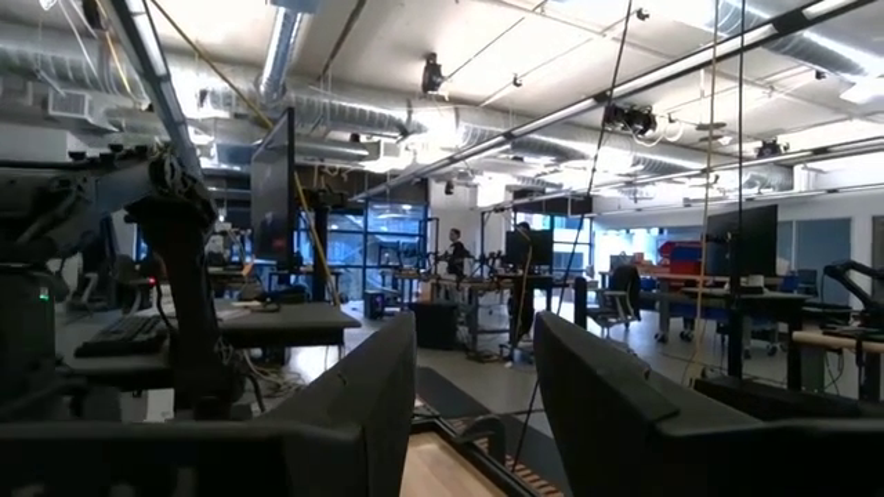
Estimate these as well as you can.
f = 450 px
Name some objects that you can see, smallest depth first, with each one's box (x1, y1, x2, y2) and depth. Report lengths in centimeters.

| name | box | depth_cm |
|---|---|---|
| black keyboard | [75, 316, 167, 358] | 103.0 |
| black desk | [58, 304, 361, 391] | 110.0 |
| black monitor | [251, 160, 294, 265] | 125.3 |
| black desk | [682, 289, 811, 377] | 256.0 |
| black monitor | [706, 206, 778, 276] | 273.1 |
| red storage bin | [670, 261, 700, 275] | 436.1 |
| blue storage bin | [670, 246, 702, 261] | 437.0 |
| black desk | [494, 273, 572, 360] | 461.5 |
| black monitor | [504, 231, 554, 266] | 467.0 |
| black office chair | [587, 265, 641, 335] | 471.9 |

